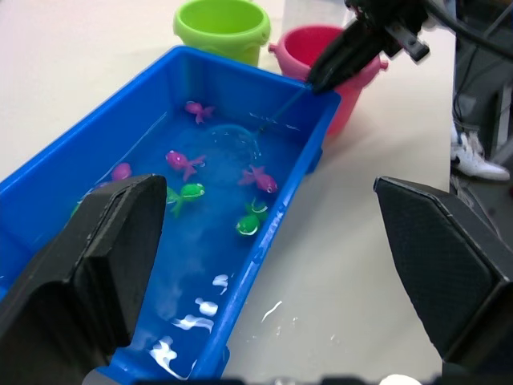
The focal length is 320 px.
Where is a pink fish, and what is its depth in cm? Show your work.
Position in the image: (266, 184)
Edge pixels: (243, 173), (275, 182)
Span in the image = √((275 − 243)² + (182 − 173)²) = 33 px
Real span ≈ 3.5 cm
Depth = focal length × real span ÷ span in the image = 320 × 3.5 ÷ 33 = 33.9 cm
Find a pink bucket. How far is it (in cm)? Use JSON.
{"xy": [300, 47], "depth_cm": 39.0}
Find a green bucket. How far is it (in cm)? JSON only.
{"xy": [225, 38], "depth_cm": 35.8}
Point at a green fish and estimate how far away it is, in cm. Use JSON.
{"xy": [248, 224], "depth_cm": 29.4}
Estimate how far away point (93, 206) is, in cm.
6.8
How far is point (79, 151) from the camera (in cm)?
27.0
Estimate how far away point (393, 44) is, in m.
0.266
